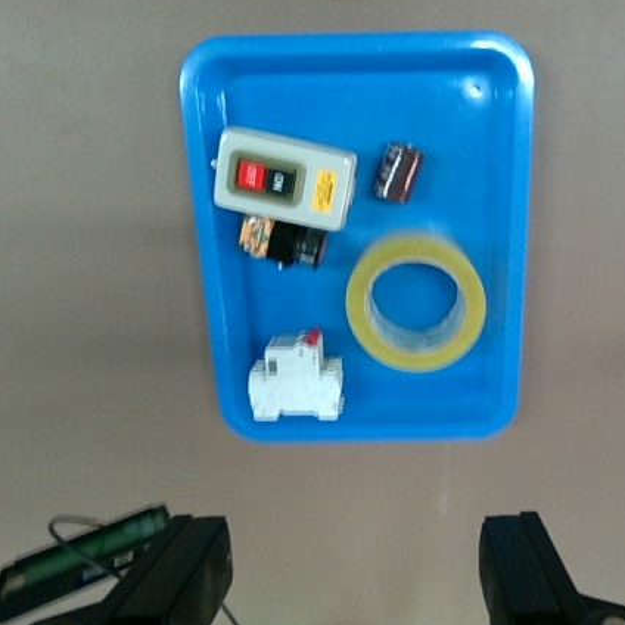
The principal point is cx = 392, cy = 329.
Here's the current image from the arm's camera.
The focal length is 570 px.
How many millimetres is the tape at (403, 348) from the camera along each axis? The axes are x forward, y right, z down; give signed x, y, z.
485, 9, 16
